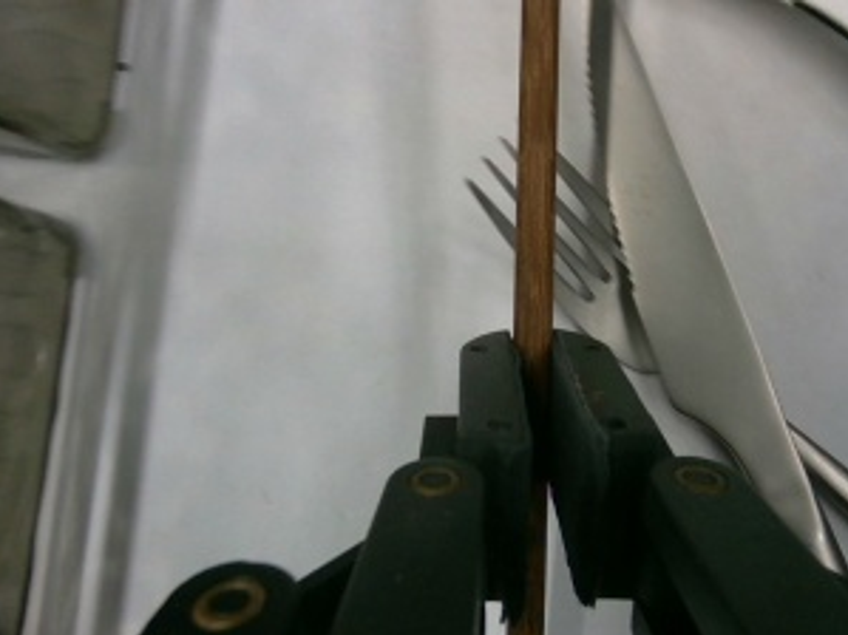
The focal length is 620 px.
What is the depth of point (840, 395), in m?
0.134
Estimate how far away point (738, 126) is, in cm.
13.9
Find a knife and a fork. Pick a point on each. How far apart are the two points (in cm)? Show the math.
Knife: at (693, 318), depth ≈ 13.2 cm
Fork: at (594, 276), depth ≈ 13.8 cm
Gap across the image ≈ 2.2 cm
Depth gap = 13.8 - 13.2 = 0.6 cm
Total distance = sqrt(gap across the image^2 + depth gap^2) = sqrt(2.2^2 + 0.6^2) = 2.3 cm
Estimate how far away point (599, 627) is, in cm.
13.3
